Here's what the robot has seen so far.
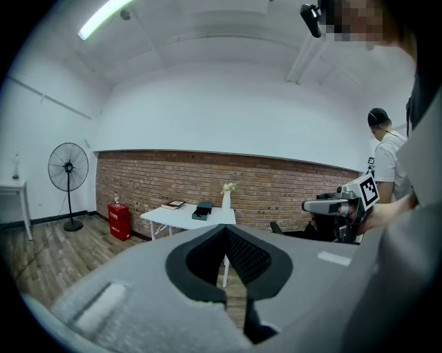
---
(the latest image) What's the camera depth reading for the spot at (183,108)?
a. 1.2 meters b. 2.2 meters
a
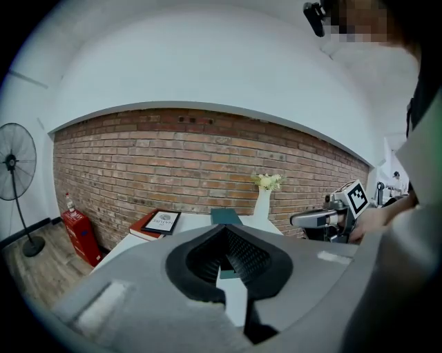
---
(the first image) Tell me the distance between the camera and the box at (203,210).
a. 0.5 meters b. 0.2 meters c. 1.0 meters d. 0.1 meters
c
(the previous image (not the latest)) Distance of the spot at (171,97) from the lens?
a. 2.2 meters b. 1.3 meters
b
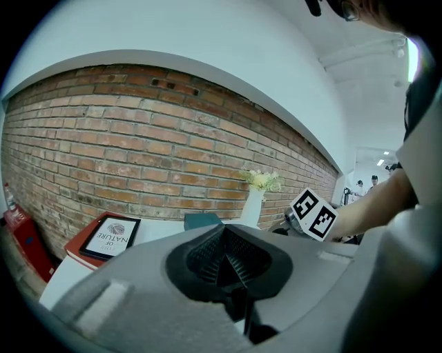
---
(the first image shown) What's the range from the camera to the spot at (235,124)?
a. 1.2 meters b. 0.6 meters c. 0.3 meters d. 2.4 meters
a
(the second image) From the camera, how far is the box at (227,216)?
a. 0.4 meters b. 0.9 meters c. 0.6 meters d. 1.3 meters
c
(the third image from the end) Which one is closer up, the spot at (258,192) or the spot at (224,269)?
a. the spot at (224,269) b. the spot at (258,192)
a
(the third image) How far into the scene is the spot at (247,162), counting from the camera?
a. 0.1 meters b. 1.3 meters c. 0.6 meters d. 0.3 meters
c
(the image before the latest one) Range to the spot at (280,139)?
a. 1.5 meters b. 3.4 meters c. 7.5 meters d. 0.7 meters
d
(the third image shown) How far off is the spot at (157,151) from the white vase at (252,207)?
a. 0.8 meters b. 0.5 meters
b
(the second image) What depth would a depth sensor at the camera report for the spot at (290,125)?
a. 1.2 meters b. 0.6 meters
b
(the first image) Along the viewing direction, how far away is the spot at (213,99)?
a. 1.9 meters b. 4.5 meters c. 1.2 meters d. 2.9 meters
c
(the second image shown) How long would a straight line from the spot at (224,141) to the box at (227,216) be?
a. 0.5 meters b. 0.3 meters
a
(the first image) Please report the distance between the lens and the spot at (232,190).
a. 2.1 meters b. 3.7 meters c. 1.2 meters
c
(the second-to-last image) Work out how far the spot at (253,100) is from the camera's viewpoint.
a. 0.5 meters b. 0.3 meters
a
